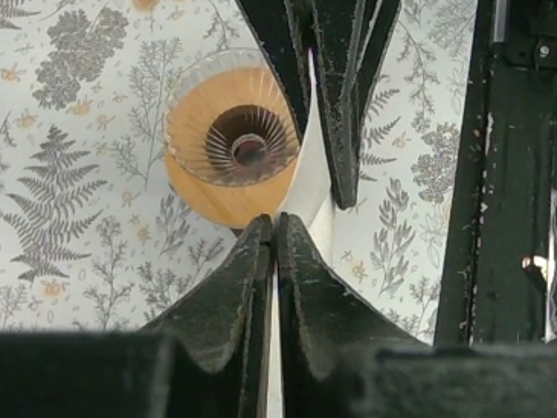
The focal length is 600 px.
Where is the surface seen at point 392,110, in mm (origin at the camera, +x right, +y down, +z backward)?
(111, -96, -574)

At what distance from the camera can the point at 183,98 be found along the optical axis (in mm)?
439

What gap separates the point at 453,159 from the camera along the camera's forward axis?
1.829ft

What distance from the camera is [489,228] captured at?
1.753ft

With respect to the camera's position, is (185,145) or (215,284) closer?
(215,284)

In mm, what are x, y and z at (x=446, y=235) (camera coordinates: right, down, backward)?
(150, 23, -539)

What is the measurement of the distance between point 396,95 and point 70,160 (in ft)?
1.077

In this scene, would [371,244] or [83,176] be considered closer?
[371,244]

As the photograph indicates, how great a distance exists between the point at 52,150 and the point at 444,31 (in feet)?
1.361

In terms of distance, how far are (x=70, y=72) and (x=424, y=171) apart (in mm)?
378

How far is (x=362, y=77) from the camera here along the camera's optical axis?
0.634 ft

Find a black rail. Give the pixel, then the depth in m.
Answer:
[547, 168], 0.543 m

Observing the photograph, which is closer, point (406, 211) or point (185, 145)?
point (185, 145)

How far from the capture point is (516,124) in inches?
21.93

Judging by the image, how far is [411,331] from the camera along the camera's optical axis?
52.1cm

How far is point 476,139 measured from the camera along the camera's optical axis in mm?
566

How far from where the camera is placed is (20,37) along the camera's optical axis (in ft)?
2.096

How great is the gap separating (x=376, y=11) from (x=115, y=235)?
43.5 cm
